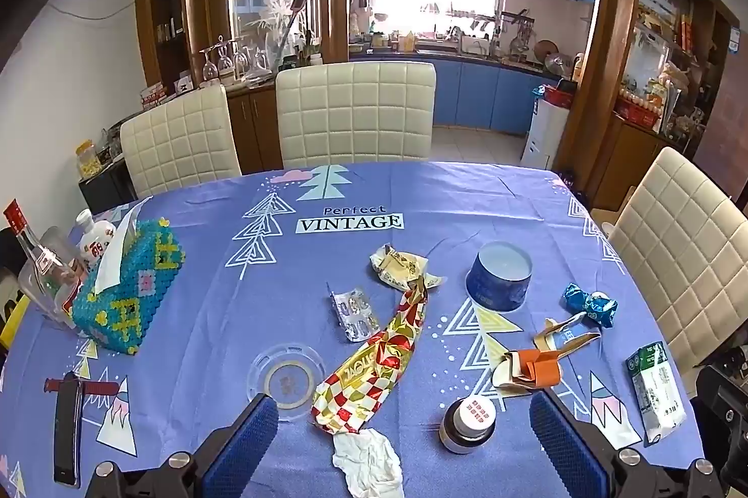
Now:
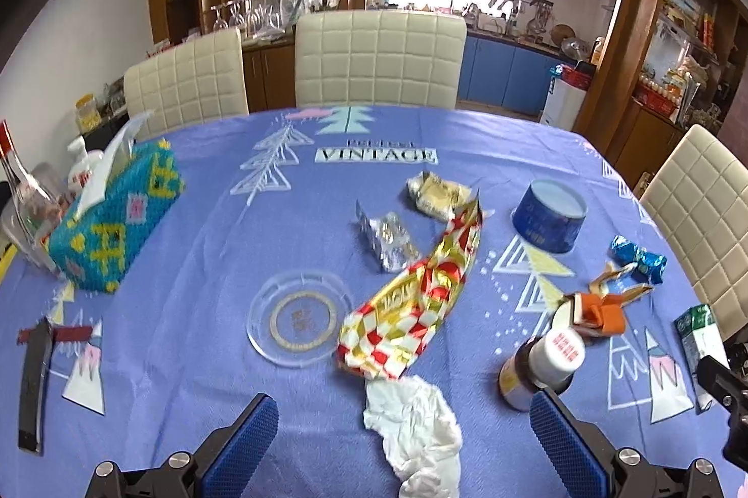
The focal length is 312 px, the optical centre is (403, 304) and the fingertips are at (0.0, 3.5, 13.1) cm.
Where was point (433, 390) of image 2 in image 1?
[384, 439]
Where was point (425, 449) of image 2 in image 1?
[375, 483]
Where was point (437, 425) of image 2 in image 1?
[385, 466]
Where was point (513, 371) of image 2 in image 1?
[444, 427]
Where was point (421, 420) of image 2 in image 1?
[375, 461]
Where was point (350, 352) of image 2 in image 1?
[320, 413]
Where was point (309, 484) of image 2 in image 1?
out of view
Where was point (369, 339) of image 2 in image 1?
[336, 401]
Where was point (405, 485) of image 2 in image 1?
out of view
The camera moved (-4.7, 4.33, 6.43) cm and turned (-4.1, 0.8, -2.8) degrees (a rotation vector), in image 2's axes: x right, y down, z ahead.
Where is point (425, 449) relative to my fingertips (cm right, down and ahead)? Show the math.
Match in image 1: (375, 483)
Lens distortion: too large to triangulate
Depth ≈ 17.9 cm
Right of the camera ≈ 1.3 cm
Down from the camera ≈ 9.0 cm
From the fingertips = (right, down, depth) − fingertips = (1.3, 9.0, 17.9) − (0.0, 3.5, 13.1) = (1.3, 5.5, 4.8) cm
If I closed now, would that point be between the fingertips? no
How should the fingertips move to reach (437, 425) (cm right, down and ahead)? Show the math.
Match in image 1: (385, 466)
Lens distortion: too large to triangulate
Depth ≈ 18.7 cm
Right of the camera ≈ 2.1 cm
Down from the camera ≈ 7.7 cm
From the fingertips = (right, down, depth) − fingertips = (2.1, 7.7, 18.7) − (0.0, 3.5, 13.1) = (2.1, 4.2, 5.6) cm
If I closed now, would that point be between the fingertips? no
